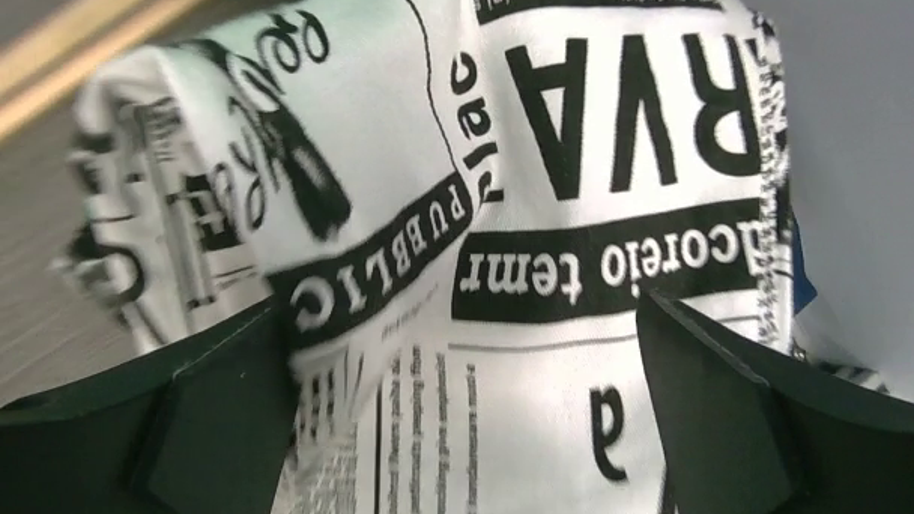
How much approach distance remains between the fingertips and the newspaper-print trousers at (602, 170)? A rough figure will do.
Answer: approx. 6 cm
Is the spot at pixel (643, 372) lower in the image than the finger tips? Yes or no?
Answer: yes
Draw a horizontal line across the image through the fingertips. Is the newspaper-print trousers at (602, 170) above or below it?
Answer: above
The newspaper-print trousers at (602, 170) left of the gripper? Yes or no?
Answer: no
